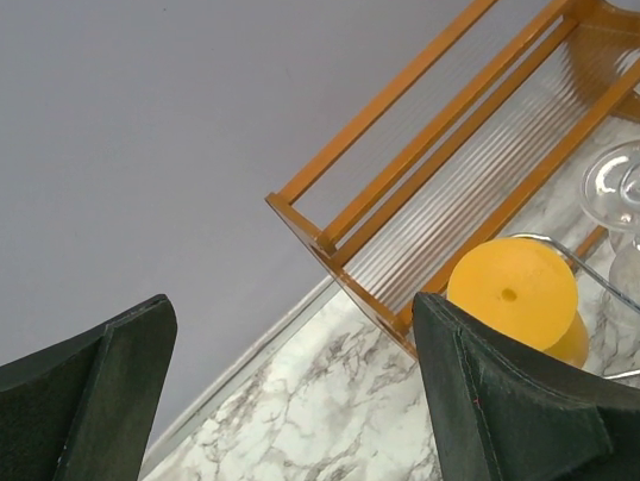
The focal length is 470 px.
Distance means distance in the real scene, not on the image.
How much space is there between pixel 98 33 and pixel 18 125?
117 millimetres

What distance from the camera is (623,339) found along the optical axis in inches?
21.37

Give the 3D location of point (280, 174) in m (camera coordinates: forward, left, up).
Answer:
(0.642, 0.055, 0.090)

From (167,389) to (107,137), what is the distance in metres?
0.42

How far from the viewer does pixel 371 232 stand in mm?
591

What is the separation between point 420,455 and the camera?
57.3 cm

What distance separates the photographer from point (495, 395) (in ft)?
0.28

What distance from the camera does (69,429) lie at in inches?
3.31

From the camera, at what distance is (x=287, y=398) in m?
0.70

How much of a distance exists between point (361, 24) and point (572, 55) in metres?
0.33

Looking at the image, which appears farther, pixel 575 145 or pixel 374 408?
pixel 374 408

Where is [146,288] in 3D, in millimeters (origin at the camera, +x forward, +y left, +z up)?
(618, 231, -64)

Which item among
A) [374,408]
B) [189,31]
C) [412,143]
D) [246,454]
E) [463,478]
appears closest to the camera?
[463,478]

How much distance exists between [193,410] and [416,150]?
573 millimetres

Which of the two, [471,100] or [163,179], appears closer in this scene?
[471,100]

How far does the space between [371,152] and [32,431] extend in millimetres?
622

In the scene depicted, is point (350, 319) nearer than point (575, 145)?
No

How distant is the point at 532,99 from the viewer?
0.79 metres

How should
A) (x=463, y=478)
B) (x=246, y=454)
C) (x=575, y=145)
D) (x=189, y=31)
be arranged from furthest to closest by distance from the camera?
1. (x=246, y=454)
2. (x=575, y=145)
3. (x=189, y=31)
4. (x=463, y=478)

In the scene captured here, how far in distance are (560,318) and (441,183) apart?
541 mm

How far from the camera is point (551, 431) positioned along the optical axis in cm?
6.5

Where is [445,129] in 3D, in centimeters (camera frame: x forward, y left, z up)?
(45.0, -12.1, 10.7)

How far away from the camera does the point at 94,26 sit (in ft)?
1.44
